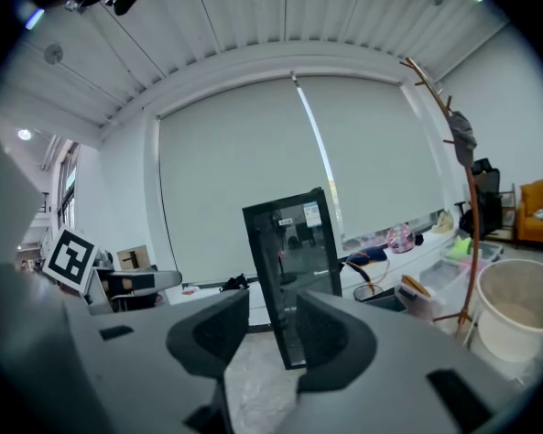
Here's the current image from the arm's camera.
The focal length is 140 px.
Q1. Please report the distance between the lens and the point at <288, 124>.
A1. 121.5 cm.

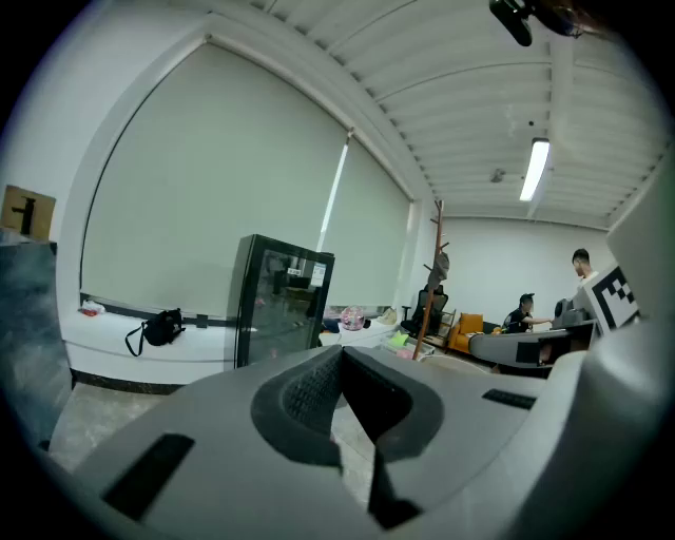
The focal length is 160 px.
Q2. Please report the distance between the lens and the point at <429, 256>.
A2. 311.4 cm.

